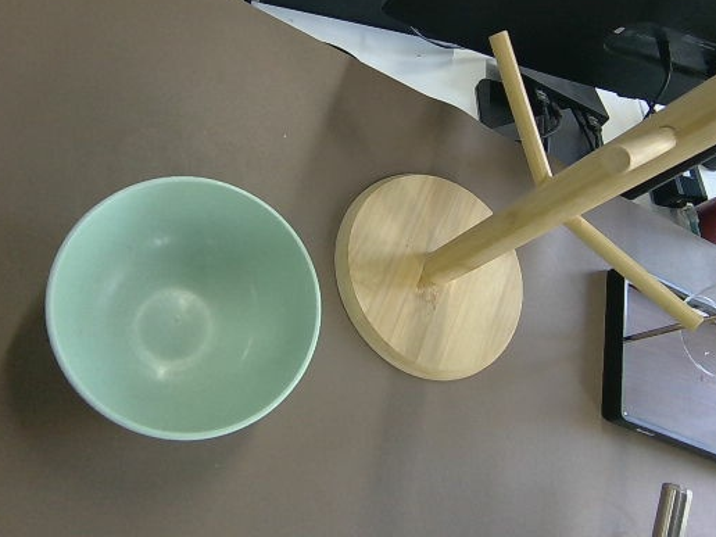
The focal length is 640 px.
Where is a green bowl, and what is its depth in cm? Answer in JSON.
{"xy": [182, 297], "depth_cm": 36.3}
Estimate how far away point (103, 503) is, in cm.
31.9
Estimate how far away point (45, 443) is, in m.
0.317
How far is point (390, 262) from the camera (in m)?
0.437
